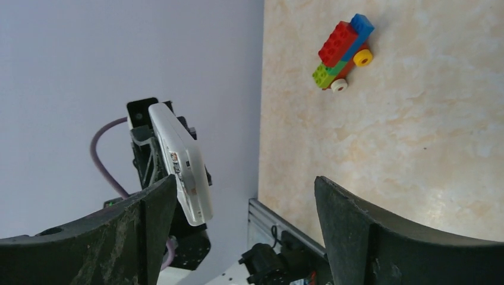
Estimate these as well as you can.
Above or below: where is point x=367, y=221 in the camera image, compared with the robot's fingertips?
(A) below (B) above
(A) below
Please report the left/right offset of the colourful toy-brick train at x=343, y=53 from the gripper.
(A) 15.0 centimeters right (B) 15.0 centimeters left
(A) 15.0 centimeters right
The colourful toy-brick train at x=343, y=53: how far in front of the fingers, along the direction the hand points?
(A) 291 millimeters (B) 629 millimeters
(A) 291 millimeters
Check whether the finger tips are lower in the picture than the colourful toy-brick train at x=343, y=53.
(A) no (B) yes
(B) yes
